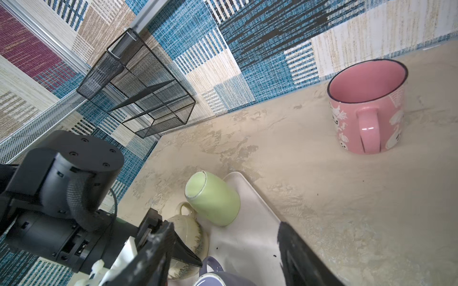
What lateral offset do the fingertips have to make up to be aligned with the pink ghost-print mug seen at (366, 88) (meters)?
right: 0.231 m
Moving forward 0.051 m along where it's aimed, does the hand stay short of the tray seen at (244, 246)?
yes
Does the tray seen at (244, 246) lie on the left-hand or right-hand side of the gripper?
right
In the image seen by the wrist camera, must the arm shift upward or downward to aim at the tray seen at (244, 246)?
down
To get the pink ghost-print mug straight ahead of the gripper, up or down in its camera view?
up
